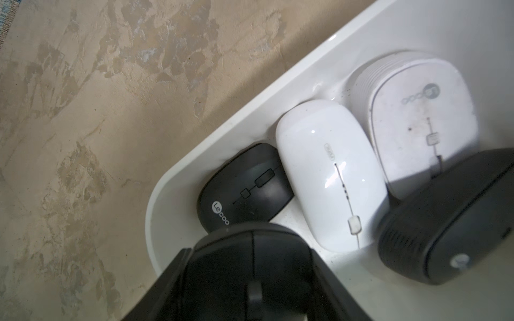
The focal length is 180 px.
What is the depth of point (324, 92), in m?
0.14
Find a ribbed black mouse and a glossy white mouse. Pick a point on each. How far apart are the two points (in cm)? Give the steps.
Ribbed black mouse: pixel (445, 217), depth ≈ 9.6 cm
Glossy white mouse: pixel (328, 172), depth ≈ 11.3 cm
Offset across the image ≈ 6.0 cm
Depth offset = 11.3 - 9.6 = 1.7 cm
Distance = √(offset across the image² + depth offset²) = √(6.0² + 1.7²) = 6.2 cm
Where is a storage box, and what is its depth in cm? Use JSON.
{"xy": [169, 180], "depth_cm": 11.8}
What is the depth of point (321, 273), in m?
0.07
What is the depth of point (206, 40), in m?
0.17
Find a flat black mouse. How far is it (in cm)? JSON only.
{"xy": [244, 186], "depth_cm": 14.1}
